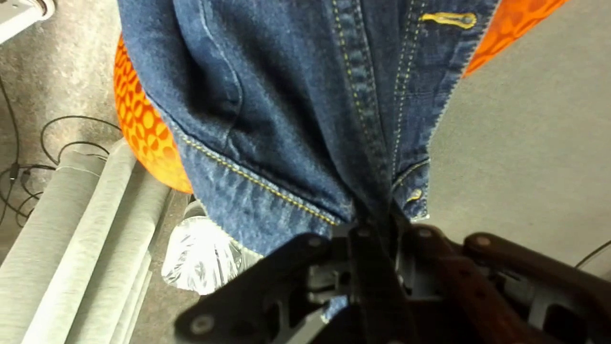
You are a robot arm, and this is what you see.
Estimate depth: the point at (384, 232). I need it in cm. Approx. 14.5 cm
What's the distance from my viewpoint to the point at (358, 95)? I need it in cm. Approx. 15.1 cm
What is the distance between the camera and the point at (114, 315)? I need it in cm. Approx. 87.5 cm
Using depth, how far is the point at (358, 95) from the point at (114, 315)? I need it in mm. Approx. 964 mm
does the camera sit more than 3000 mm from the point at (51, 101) No
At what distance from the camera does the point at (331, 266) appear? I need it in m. Approx. 0.120 m
